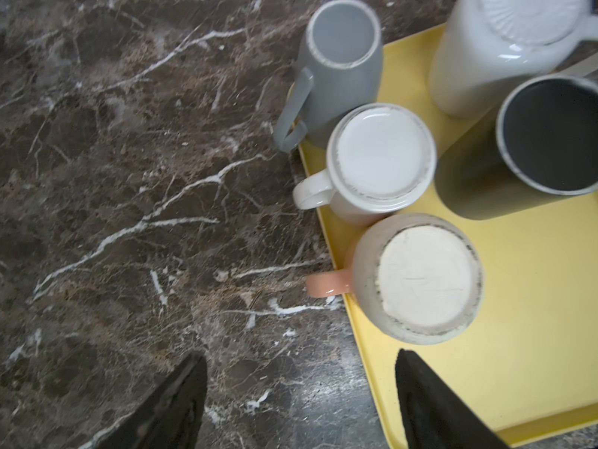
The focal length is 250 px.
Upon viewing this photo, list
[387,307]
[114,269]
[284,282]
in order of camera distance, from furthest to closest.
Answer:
[114,269]
[284,282]
[387,307]

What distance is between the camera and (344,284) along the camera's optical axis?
0.200 m

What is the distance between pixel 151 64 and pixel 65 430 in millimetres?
397

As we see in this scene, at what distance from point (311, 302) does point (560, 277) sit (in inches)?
9.46

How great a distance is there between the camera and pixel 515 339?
23.4 cm

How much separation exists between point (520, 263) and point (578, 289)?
5.4 cm

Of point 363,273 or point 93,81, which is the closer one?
point 363,273

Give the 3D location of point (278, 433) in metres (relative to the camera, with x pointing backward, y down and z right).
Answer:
(-0.245, 0.191, -0.020)

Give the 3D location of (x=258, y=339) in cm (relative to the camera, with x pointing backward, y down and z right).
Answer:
(-25.8, 11.1, -4.2)

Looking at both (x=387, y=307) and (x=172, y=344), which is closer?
(x=387, y=307)

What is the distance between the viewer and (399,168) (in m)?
0.185

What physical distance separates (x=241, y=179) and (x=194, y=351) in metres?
0.179

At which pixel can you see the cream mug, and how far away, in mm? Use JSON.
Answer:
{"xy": [423, 278], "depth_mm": 160}

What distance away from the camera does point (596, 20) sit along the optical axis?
185mm

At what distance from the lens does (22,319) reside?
286 millimetres

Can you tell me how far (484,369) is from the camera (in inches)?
9.19

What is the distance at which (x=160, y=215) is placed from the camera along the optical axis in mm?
287

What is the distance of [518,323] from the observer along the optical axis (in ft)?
0.774
